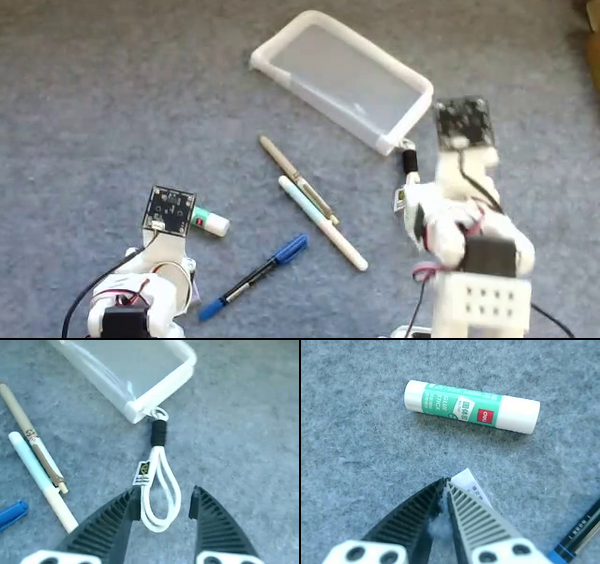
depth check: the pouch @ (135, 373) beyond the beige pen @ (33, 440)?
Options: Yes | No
Yes
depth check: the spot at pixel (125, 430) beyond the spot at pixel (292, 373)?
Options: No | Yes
No
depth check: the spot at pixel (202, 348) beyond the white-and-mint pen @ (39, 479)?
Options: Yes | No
Yes
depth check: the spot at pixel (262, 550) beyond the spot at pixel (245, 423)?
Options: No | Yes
No
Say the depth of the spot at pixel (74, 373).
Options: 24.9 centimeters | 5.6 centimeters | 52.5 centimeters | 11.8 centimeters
24.9 centimeters
